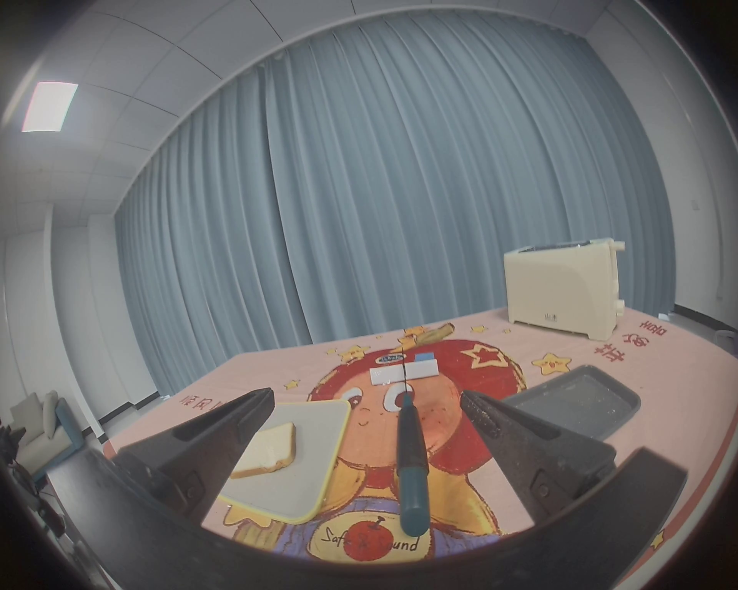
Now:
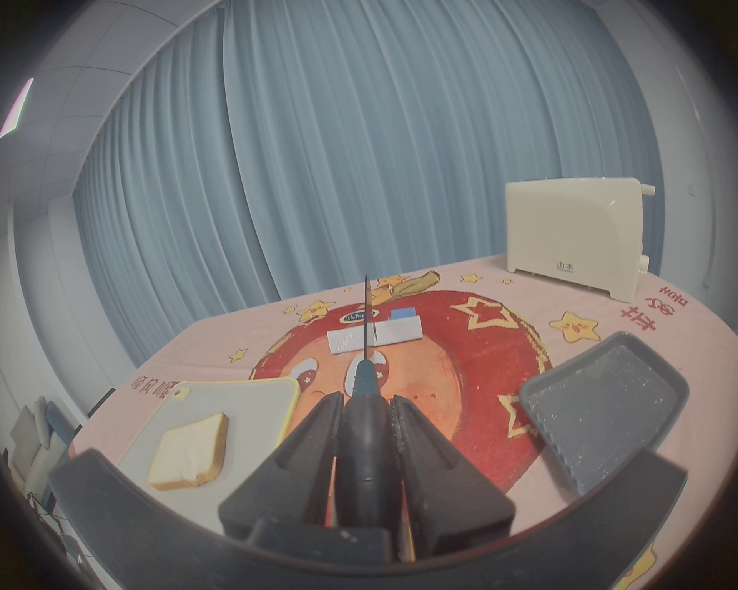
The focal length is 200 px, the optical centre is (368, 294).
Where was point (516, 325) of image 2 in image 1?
[506, 364]
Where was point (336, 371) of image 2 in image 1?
[377, 396]
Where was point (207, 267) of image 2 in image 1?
[245, 306]
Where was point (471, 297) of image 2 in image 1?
[476, 345]
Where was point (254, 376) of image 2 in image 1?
[311, 399]
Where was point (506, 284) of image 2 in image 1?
[506, 333]
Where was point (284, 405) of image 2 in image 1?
[340, 417]
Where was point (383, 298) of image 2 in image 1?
[409, 345]
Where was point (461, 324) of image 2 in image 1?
[466, 364]
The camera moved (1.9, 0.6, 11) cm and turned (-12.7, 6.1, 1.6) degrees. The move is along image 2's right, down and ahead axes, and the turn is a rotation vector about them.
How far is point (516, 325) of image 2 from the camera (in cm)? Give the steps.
In image 1: (506, 364)
Lens distortion: too large to triangulate
Estimated depth ≈ 19.7 cm
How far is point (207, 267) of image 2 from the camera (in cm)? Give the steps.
In image 1: (245, 306)
Lens distortion: too large to triangulate
Estimated depth ≈ 101.4 cm
